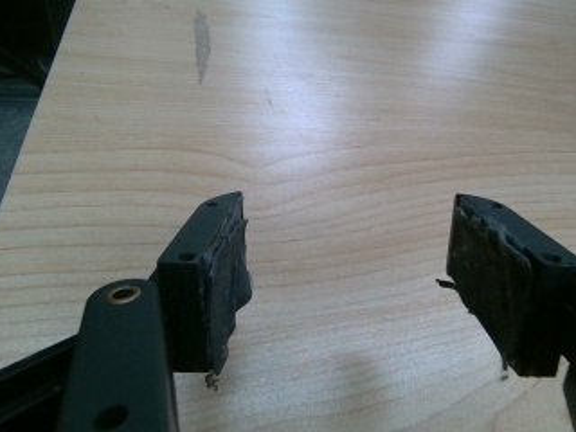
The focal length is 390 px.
Please report the distance between the lens and point column 200, row 96. Use inches. Roughly is fine. 8 inches
From the camera's point of view, is point column 279, row 346 or point column 290, row 114 farther away? point column 290, row 114
Quick one: depth of point column 229, row 413? Use inches. Roughly is fine. 4 inches
Would you say point column 362, row 391 or point column 490, row 292 is farther from the camera? point column 362, row 391
Estimate the camera's range to point column 468, row 125. Use inches. Roughly is fine. 9 inches
